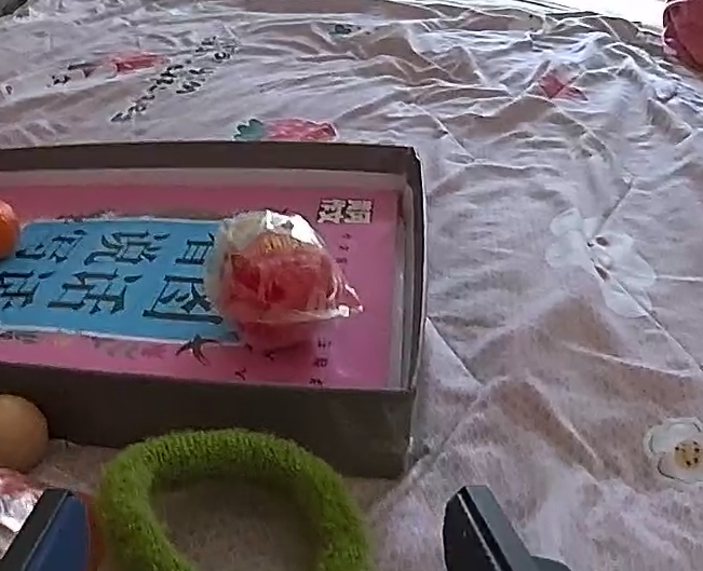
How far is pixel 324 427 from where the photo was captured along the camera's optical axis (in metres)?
0.211

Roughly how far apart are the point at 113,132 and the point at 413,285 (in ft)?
1.092

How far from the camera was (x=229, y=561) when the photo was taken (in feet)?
0.593

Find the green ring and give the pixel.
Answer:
(237, 541)

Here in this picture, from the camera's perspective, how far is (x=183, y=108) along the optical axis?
1.770ft

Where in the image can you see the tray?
[411,263]

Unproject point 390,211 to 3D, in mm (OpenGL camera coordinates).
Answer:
(23, 43, -380)

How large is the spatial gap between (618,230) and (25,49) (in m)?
0.710

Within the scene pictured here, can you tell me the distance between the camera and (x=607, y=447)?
0.236 meters

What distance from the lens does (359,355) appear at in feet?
0.866

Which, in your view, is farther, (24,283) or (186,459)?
(24,283)

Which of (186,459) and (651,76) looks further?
(651,76)

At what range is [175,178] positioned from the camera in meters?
0.412

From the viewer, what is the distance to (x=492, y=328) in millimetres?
294

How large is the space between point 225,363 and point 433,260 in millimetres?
135

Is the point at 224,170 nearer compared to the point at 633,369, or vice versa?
the point at 633,369

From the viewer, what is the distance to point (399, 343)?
27.0cm

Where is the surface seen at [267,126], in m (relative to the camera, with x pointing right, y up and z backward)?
(-0.064, 0.125, -0.509)

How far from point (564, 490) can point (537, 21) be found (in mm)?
779

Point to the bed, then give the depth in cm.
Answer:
(602, 242), 37.2 cm
